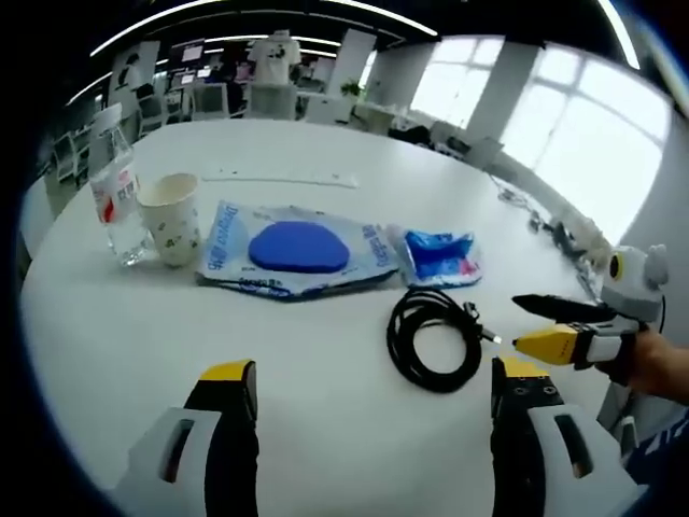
real distance the point at (433, 304) to the smooth white table at (323, 431) (millimetres):
169
lens-to-smooth white table at (323, 431) distance (millimetres):
131
lens-to-point at (281, 282) distance (millimetres):
206
the point at (539, 137) z-depth (millimetres):
1558
the point at (487, 253)/the point at (397, 120) farther from lens:
point at (397, 120)
range to the point at (433, 304) (millimetres):
240
distance camera to the point at (387, 121) (millimetres):
2700
